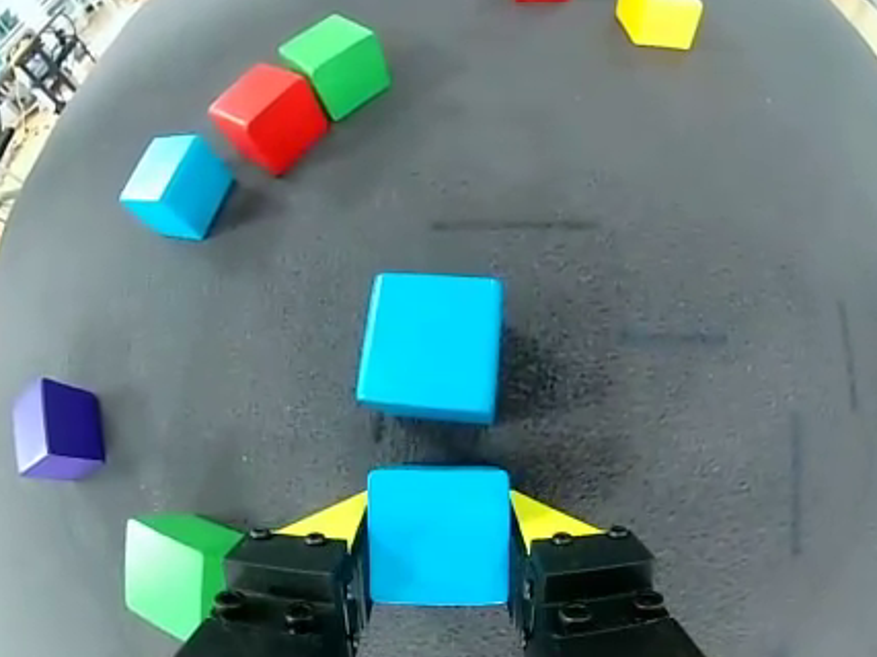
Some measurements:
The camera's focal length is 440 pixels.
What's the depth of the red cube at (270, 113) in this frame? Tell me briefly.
Close to 128 mm.
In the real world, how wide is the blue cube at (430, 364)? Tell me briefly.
My estimate is 30 mm.
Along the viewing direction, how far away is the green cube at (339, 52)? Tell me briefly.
I'd estimate 130 mm.
